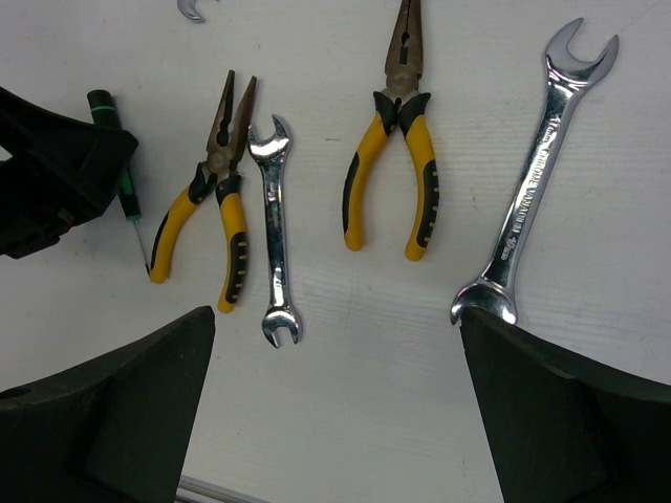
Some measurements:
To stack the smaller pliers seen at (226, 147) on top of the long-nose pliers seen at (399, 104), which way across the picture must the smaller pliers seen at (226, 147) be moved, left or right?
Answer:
Right
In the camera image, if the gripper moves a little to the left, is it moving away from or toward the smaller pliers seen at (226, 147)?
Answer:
Toward
